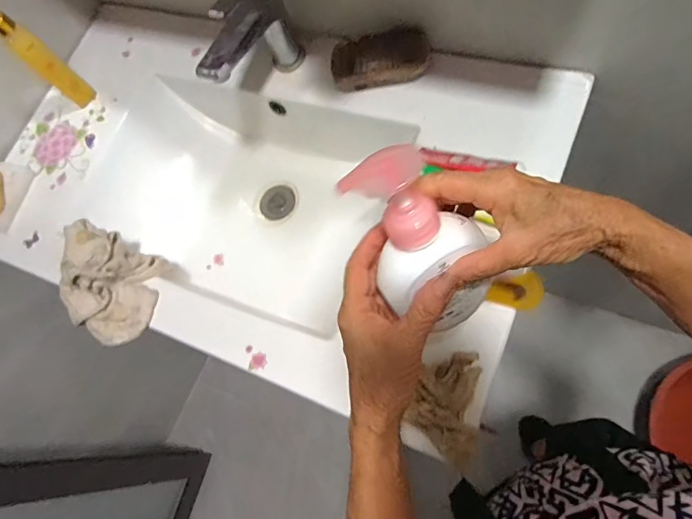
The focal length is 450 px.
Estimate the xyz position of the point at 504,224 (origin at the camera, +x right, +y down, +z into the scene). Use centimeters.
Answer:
(10.2, -2.3, 29.1)

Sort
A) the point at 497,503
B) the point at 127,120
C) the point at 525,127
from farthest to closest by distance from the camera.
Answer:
the point at 127,120 > the point at 525,127 > the point at 497,503

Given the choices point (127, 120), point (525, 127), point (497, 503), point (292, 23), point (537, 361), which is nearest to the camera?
point (497, 503)

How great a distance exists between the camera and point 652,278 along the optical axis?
0.288m

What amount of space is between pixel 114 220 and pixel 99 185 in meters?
0.058

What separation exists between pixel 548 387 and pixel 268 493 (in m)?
0.855

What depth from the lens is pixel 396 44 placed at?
1.859ft

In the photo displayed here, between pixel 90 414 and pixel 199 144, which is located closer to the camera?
pixel 199 144

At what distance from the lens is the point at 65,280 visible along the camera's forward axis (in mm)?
576

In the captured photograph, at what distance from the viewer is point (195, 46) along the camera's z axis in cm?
74.8

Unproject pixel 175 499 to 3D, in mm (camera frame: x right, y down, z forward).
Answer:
(-469, 663, 1236)

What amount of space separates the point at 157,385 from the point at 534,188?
124.3 centimetres

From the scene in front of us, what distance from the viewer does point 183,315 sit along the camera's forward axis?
22.17 inches

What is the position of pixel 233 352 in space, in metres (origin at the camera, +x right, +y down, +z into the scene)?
(-0.130, 0.108, 0.527)

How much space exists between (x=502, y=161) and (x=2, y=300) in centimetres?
105.1

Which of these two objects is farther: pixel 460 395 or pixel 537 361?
pixel 537 361

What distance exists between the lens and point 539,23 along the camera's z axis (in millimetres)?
518

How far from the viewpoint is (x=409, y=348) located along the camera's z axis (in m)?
0.294

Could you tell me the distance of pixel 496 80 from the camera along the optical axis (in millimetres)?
563

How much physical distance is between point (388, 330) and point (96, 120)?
65.0cm

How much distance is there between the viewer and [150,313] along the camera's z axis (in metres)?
0.572

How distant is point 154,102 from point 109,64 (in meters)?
0.108

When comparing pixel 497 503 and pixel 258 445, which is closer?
pixel 497 503
